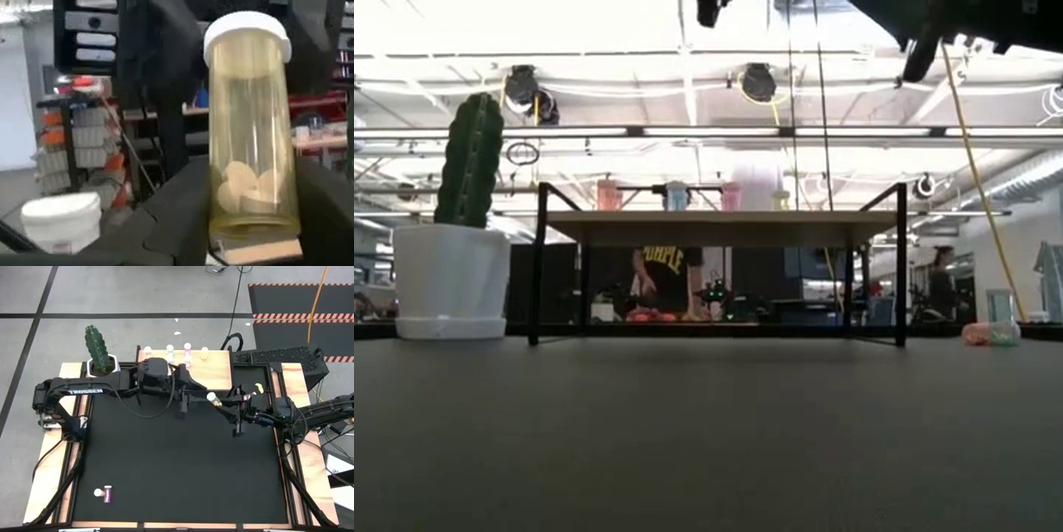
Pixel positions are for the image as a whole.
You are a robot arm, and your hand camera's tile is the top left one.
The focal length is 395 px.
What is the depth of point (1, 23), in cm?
498.2
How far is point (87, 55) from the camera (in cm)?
21.6
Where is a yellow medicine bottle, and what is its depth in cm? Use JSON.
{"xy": [246, 151], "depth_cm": 9.7}
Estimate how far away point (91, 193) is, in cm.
244.3
